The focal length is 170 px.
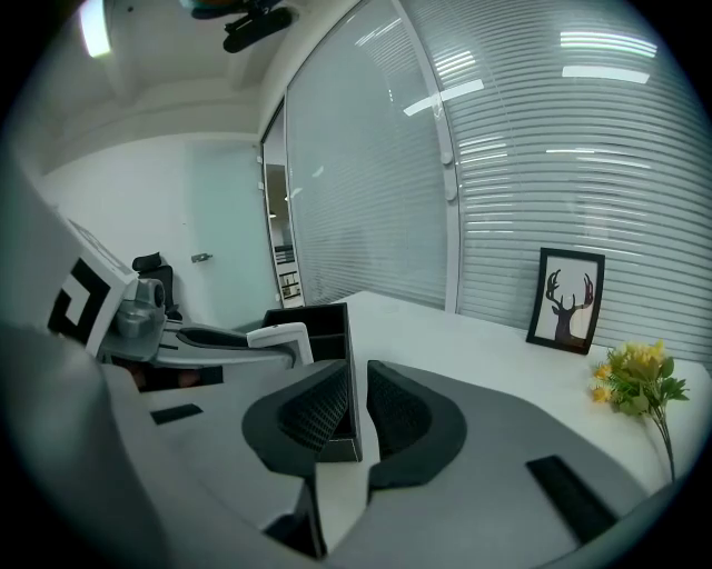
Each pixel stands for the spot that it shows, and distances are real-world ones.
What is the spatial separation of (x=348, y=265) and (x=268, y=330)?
0.69 meters

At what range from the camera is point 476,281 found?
402 millimetres

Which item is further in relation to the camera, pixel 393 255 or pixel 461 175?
pixel 393 255

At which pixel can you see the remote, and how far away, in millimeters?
[284, 333], 136 millimeters

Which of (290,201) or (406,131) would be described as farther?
(290,201)

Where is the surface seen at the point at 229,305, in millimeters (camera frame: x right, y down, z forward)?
(-1551, 305, 1717)

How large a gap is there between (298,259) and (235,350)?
1239 millimetres

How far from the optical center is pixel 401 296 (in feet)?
2.01

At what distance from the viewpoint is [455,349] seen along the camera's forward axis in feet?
1.01

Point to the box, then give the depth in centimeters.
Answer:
(317, 322), 26.2 centimeters

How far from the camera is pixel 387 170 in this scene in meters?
0.52

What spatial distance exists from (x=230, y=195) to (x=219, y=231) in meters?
0.44

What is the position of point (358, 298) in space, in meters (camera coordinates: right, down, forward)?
(-0.001, 0.074, 0.663)

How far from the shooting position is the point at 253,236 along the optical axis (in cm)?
178.5

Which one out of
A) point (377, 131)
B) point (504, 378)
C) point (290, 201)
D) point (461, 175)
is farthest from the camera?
point (290, 201)

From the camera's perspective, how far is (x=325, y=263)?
966 mm

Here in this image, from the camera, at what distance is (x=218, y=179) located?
4.555 feet

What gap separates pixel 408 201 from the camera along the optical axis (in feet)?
1.64

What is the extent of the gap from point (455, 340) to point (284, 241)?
2.20 m
